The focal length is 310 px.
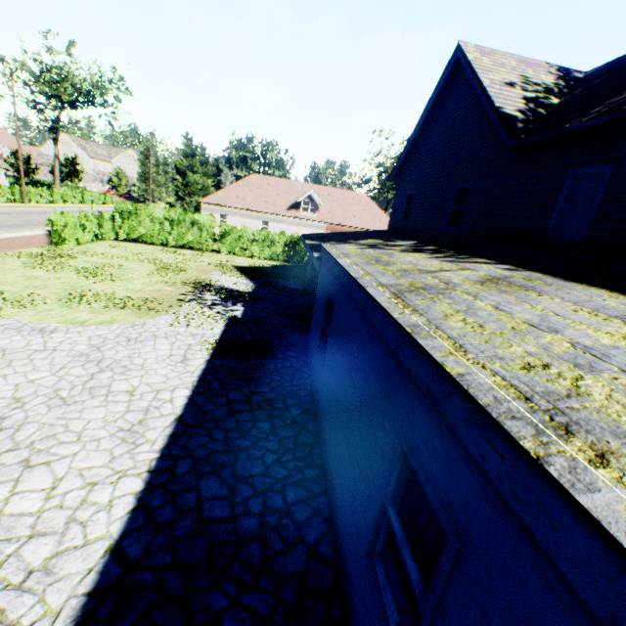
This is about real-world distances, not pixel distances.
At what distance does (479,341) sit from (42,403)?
24.9ft

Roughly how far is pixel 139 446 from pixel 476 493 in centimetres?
548

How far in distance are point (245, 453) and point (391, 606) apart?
340 cm

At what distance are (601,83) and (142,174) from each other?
7683 cm

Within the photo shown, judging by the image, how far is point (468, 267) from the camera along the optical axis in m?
4.89

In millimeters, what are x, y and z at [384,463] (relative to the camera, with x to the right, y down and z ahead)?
(703, 1469, 3062)

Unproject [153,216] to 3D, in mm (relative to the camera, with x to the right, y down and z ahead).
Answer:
(-12422, -7484, 24312)

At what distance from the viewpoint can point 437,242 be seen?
815 centimetres

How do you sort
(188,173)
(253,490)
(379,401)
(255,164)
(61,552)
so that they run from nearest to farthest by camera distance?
(379,401), (61,552), (253,490), (188,173), (255,164)

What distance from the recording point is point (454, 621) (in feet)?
5.98

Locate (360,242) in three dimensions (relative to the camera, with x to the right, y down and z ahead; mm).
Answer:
(1345, -2011, 8875)

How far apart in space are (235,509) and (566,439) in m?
4.56

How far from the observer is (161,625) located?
323 centimetres

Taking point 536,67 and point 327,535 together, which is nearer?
point 327,535

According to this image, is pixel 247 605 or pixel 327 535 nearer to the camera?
pixel 247 605

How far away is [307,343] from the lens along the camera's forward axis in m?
10.8

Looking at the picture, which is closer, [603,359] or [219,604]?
[603,359]

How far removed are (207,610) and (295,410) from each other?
3.88 meters

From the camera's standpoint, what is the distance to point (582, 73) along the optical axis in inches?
500

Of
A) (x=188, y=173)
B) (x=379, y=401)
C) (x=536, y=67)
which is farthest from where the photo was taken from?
(x=188, y=173)

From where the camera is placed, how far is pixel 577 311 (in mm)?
2828

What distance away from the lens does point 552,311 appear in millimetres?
2854

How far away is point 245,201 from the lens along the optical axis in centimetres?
3794
